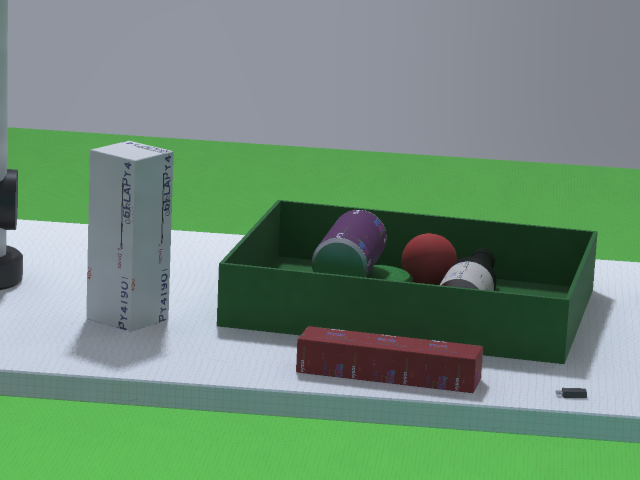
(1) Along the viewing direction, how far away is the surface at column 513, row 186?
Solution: 7.35 meters.
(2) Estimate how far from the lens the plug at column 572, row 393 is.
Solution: 2.71 meters.
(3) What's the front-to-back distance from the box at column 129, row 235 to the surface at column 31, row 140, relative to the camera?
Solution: 4.79 meters.
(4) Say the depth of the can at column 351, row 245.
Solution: 2.90 meters.
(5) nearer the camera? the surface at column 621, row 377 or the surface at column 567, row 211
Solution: The surface at column 621, row 377.
